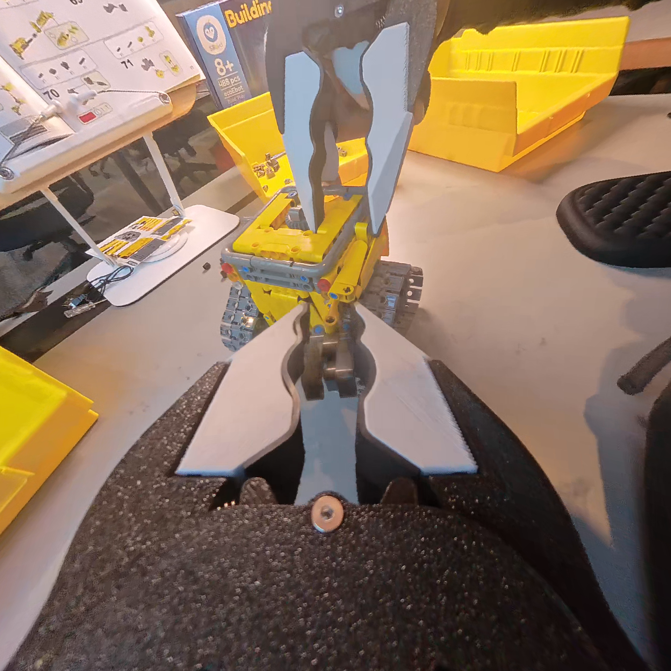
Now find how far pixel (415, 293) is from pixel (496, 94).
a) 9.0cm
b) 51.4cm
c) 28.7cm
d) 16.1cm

c

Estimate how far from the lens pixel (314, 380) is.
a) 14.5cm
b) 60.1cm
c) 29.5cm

a

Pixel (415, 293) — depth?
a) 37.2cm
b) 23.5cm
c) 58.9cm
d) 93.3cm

b

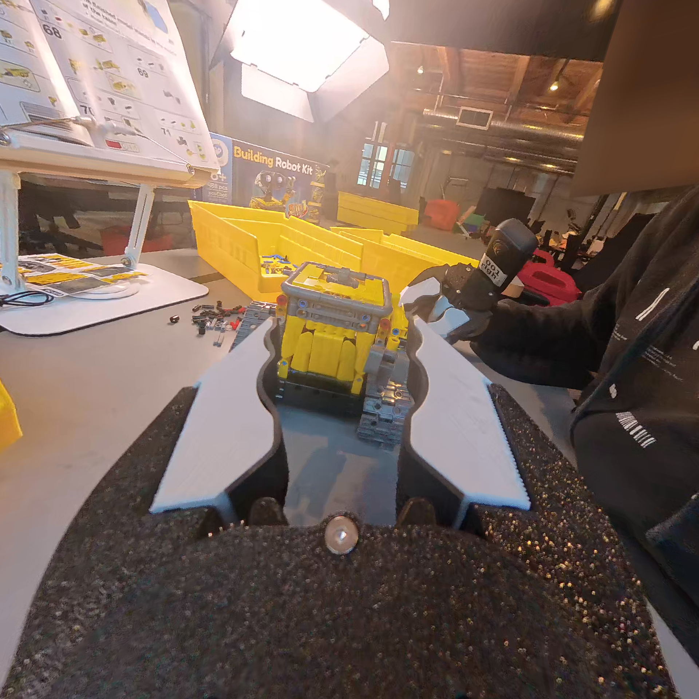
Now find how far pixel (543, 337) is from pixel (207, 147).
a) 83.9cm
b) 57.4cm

b

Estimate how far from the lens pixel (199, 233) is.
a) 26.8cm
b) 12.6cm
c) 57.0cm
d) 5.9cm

c

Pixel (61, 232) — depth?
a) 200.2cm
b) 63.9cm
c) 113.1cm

a

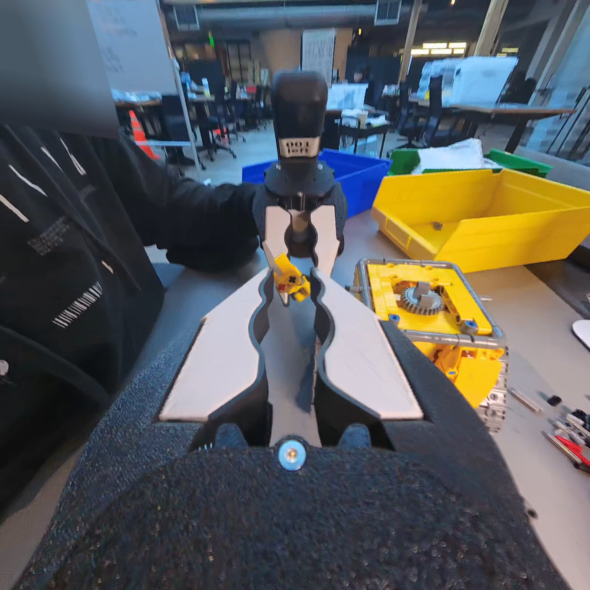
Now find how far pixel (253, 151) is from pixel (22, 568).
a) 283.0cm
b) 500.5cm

b

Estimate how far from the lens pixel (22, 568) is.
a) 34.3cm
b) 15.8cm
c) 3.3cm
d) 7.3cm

b

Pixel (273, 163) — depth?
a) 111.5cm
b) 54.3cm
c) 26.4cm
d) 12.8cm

c

